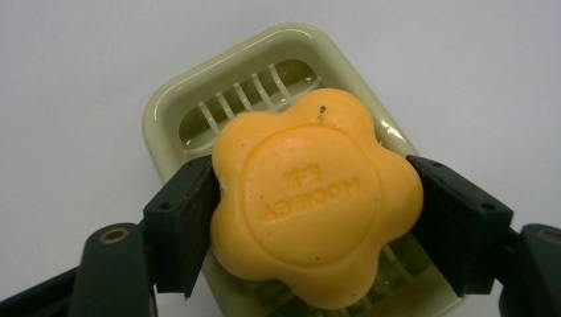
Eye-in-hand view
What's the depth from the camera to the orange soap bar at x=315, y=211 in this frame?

~0.066 metres

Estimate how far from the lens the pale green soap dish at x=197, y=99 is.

~0.120 metres

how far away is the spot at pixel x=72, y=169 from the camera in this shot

~0.142 metres

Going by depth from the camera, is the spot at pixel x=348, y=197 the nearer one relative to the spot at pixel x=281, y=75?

yep

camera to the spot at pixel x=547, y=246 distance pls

~0.058 metres

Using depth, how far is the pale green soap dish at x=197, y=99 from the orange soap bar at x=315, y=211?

~0.078 metres

